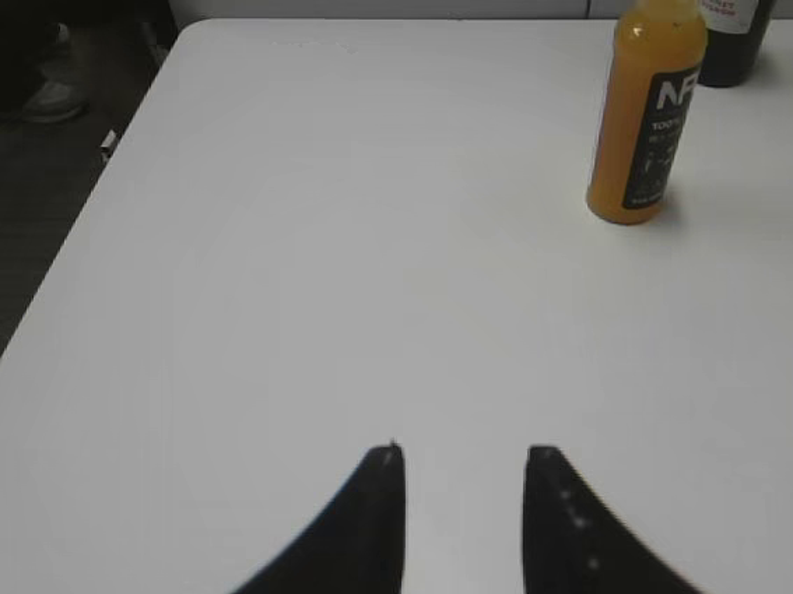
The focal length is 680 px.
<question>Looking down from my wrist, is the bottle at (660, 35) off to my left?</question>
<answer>Nope.</answer>
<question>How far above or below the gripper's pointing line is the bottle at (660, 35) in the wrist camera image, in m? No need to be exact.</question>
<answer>0.08 up</answer>
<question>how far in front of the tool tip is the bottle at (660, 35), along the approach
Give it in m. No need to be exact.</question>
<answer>0.26</answer>
